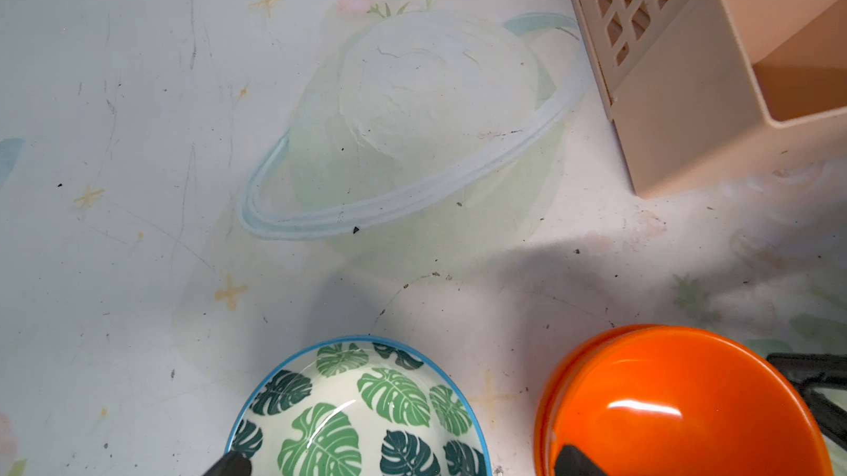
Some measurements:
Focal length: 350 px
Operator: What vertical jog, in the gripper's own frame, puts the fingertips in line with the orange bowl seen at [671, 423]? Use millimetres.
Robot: 69 millimetres down
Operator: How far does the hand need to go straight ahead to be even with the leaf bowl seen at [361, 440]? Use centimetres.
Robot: ~7.0 centimetres
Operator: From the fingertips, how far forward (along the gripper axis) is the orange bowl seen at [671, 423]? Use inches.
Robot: ~2.4 inches
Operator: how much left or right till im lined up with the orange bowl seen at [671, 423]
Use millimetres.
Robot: 139 millimetres right
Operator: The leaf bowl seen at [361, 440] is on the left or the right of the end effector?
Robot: left
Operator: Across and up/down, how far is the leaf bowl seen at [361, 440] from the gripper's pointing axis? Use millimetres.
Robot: 23 millimetres left / 92 millimetres down
